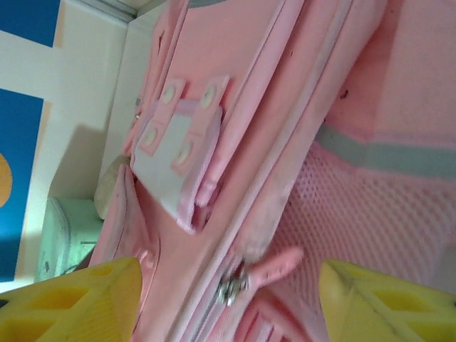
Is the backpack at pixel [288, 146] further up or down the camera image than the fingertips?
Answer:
Up.
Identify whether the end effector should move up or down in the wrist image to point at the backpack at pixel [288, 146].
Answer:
Up.
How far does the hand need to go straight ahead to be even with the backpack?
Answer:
4.4 centimetres.
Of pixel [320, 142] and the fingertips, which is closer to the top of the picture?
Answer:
Pixel [320, 142].
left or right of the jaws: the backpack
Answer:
Right.
